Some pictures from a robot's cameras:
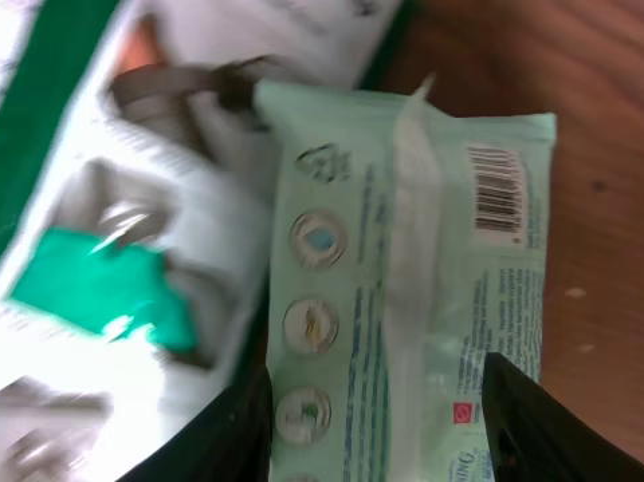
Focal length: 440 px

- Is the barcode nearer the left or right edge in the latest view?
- Right
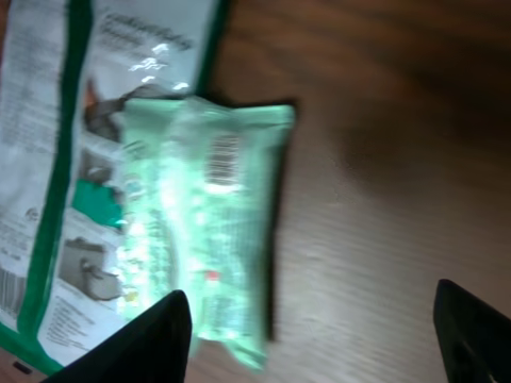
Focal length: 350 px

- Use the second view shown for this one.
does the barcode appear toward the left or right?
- Left
